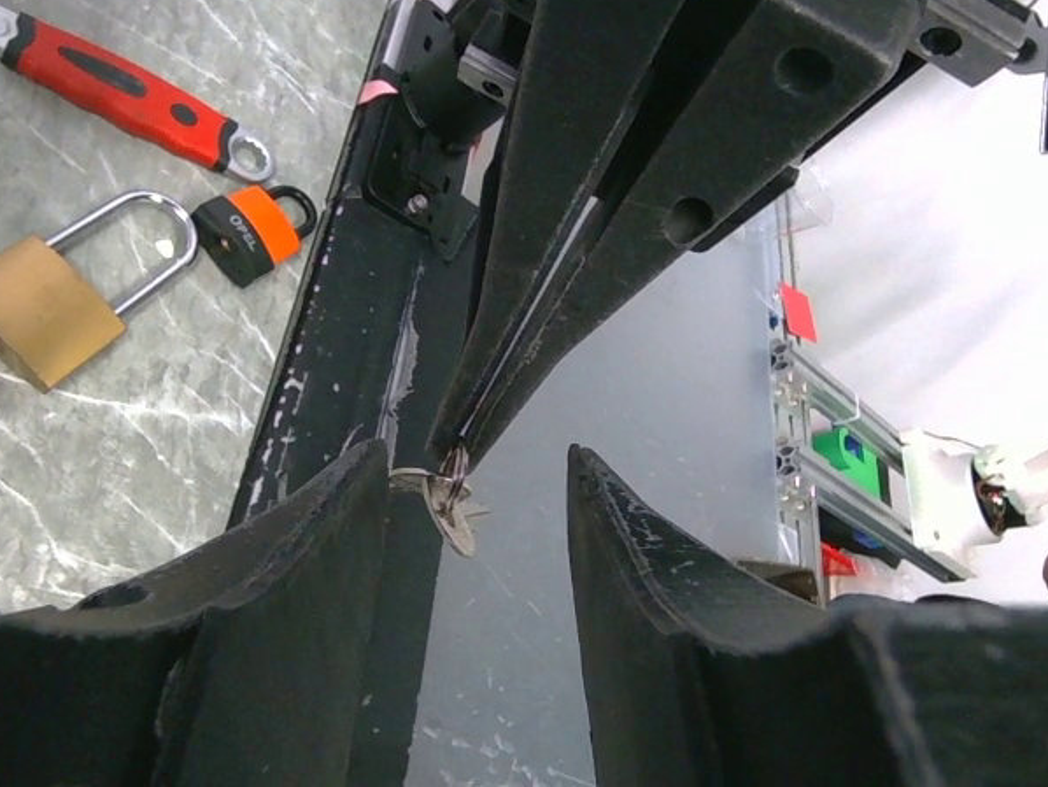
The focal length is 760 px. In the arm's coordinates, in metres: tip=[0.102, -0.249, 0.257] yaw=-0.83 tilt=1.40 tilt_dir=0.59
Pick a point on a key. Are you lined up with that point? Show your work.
Key: at (453, 493)
Where the gripper would land, going straight down: (108, 604)
Offset right in the image ~ 0.009 m
Offset up in the image ~ 0.000 m
Image right, in the arm's axes = (cos(yaw), sin(yaw)) = (cos(-0.83), sin(-0.83)) = (0.675, -0.738)
Image up, in the arm's axes = (-sin(yaw), cos(yaw)) = (0.738, 0.675)
Move = offset right * image right + offset up * image up = 0.009 * (0.675, -0.738) + 0.000 * (0.738, 0.675) = (0.006, -0.007) m
Target = tip + move = (0.102, -0.249) + (0.006, -0.007) = (0.108, -0.256) m
Distance to move = sqrt(0.006**2 + (-0.007)**2) = 0.009 m
Lined up (within 0.02 m)? 0.009 < 0.02, so yes
